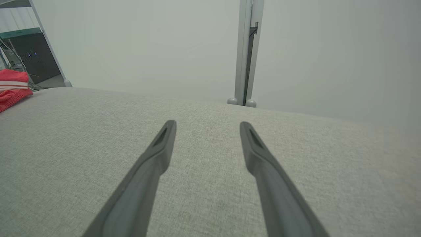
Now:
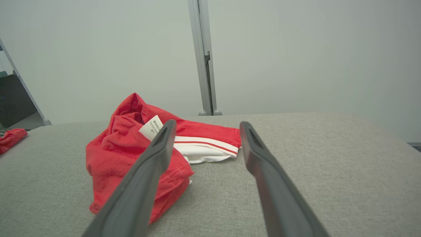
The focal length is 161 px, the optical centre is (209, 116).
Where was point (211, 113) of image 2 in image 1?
[243, 102]
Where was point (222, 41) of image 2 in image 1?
[279, 10]
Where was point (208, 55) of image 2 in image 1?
[255, 27]
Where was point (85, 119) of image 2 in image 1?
[105, 86]
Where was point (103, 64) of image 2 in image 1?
[128, 25]
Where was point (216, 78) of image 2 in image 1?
[260, 59]
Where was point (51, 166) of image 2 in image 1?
[35, 143]
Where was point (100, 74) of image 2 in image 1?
[124, 37]
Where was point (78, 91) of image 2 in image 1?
[100, 54]
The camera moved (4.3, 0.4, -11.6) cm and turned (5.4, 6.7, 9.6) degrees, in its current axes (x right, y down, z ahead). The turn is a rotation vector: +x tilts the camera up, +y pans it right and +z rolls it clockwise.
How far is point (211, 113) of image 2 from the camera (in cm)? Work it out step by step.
Match in image 1: (243, 102)
Lens distortion: small
Corrected for the turn = (243, 102) rotated by (-5.4, -6.7, -9.6) degrees = (222, 113)
Shift in x = 222 − 211 = 11 px
Pixels from centre = 222 − 209 = 13 px
Depth = (focal length × move right − pixels from centre × move ahead) / shift = (161 × 4.3 − 13 × (-11.6)) / 11 = (692.3 − (-150.8)) / 11 = 843.1 / 11 = 76.6 cm
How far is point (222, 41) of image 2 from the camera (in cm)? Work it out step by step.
Match in image 1: (279, 10)
Lens distortion: small
Corrected for the turn = (279, 10) rotated by (-5.4, -6.7, -9.6) degrees = (239, 26)
Shift in x = 239 − 222 = 17 px
Pixels from centre = 239 − 209 = 30 px
Depth = (focal length × move right − pixels from centre × move ahead) / shift = (161 × 4.3 − 30 × (-11.6)) / 17 = (692.3 − (-348)) / 17 = 1040.3 / 17 = 61.2 cm
